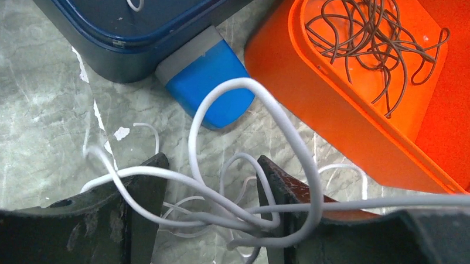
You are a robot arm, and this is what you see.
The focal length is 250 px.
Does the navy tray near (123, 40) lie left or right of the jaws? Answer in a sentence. I'd say left.
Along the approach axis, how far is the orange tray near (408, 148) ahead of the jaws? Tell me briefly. Around 0.008 metres forward.
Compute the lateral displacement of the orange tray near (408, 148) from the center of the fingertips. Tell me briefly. Something like 0.120 metres to the right.
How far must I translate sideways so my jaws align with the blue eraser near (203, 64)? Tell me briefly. 0.004 metres to the left, approximately.
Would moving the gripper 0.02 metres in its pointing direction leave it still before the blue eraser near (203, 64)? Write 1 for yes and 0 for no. 1
